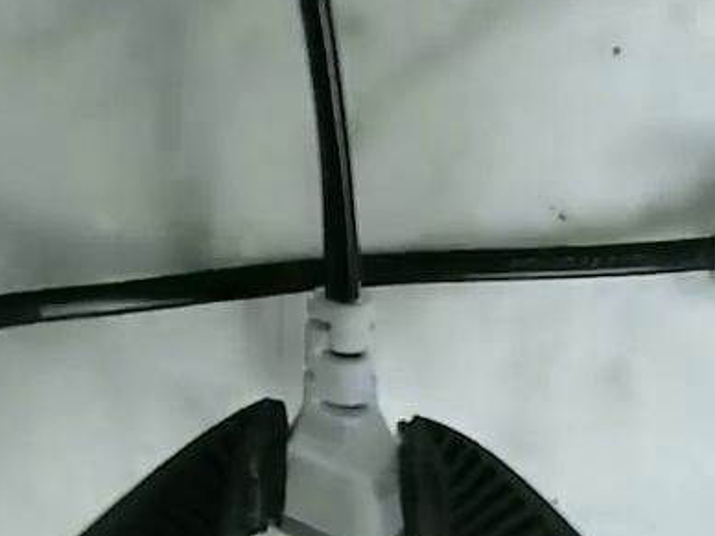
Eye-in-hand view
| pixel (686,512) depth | 15.7 cm |
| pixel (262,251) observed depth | 14.1 cm |
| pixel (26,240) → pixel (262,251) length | 3.8 cm |
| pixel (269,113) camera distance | 13.6 cm |
